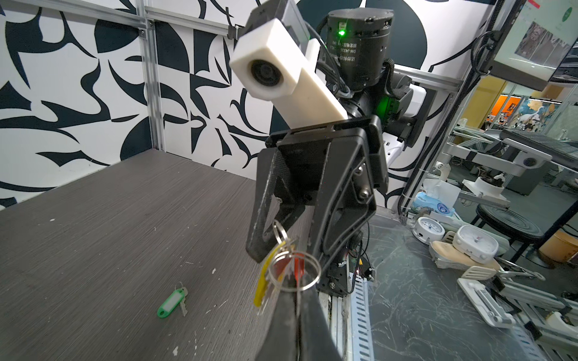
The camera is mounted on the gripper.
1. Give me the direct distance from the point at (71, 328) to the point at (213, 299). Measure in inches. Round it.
8 in
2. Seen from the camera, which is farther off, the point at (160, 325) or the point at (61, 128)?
the point at (61, 128)
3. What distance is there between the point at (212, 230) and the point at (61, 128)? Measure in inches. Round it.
19 in
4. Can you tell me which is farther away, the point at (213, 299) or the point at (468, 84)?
the point at (468, 84)
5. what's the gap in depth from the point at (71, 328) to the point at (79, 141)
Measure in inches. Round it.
11 in
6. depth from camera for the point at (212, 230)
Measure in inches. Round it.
21 in
